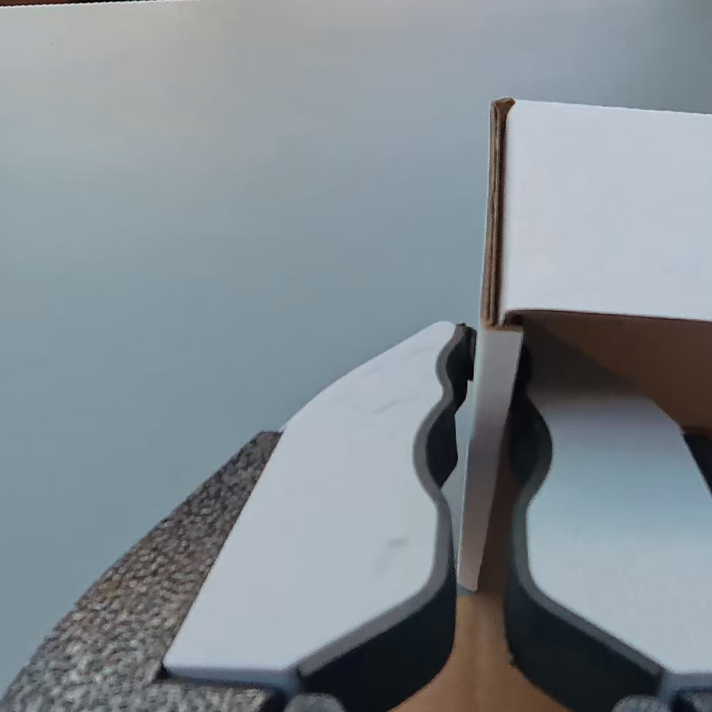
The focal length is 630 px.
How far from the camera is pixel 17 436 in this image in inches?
8.00

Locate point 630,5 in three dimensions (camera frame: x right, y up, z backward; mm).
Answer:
(143, 178, -304)

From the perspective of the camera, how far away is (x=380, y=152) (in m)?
0.258

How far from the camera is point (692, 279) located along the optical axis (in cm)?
7.7

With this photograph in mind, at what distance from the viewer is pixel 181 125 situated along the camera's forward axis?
27.8cm

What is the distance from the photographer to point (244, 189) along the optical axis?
9.94 inches

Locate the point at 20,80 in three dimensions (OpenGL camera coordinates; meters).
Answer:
(-0.133, 0.114, -0.302)

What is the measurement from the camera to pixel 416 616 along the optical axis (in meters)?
0.067

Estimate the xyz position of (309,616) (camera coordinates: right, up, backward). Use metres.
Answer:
(-0.004, -0.028, -0.069)

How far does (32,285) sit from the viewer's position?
0.236m

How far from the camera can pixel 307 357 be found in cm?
20.6

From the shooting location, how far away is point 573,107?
0.329 feet
